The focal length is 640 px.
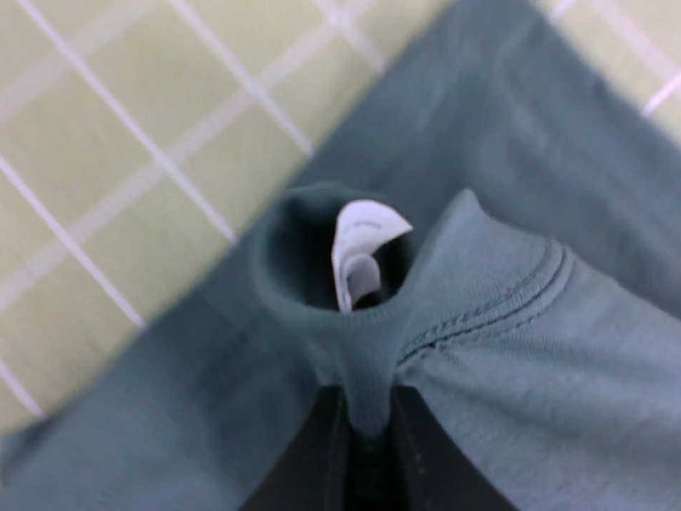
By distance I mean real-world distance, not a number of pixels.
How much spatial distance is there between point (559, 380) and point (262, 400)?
3.38 inches

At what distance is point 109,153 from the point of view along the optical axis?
0.666 feet

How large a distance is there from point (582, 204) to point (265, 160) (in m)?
0.101

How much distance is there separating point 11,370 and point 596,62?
20.5cm

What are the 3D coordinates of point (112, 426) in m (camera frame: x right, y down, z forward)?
(-0.067, 0.050, 0.190)

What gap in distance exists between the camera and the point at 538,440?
0.588ft

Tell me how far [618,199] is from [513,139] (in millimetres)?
39

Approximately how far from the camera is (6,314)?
19.4cm

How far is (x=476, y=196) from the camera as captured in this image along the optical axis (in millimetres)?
203

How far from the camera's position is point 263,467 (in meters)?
0.181

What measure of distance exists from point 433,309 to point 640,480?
77 millimetres

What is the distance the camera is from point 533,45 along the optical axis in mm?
216

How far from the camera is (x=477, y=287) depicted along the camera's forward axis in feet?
0.599

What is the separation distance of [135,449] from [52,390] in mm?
30

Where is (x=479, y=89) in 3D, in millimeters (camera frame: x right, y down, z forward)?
(46, -55, 212)

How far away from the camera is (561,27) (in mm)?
214

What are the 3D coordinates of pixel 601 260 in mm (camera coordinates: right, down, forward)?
(82, 1, 203)

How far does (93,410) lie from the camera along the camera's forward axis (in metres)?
0.191
